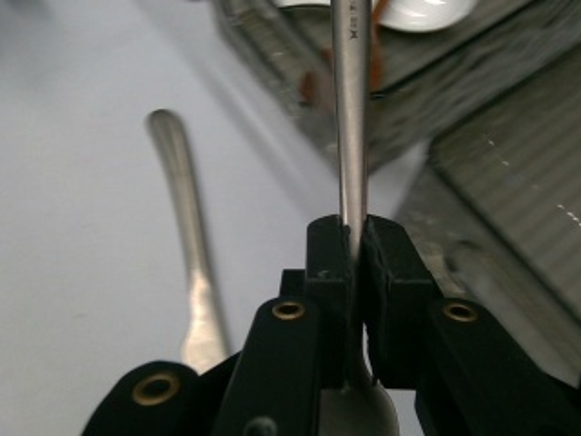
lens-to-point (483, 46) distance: 6.6 inches
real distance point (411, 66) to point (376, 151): 3.4 inches
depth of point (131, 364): 7.6 inches
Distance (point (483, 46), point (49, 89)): 10.0 inches
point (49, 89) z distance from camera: 10.2 inches
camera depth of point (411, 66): 9.8 inches
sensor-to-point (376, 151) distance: 7.9 inches
